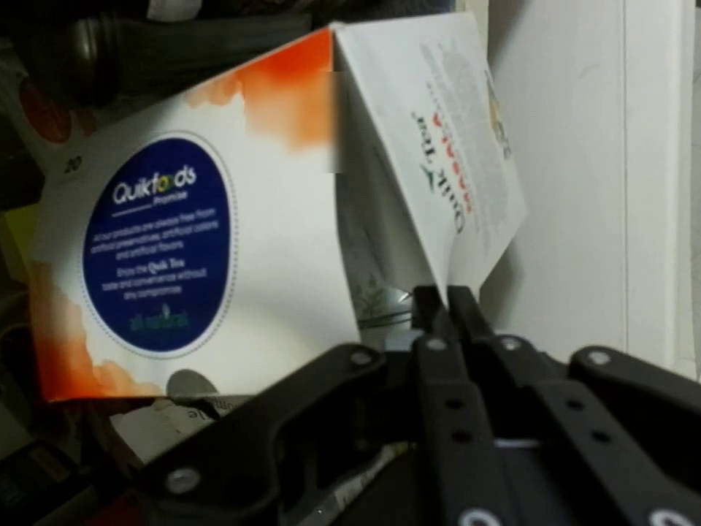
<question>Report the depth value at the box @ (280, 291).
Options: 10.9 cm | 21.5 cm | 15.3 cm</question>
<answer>15.3 cm</answer>
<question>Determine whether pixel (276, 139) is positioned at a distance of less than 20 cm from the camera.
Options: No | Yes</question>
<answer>Yes</answer>
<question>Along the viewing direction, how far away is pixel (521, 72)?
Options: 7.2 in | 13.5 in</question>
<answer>13.5 in</answer>
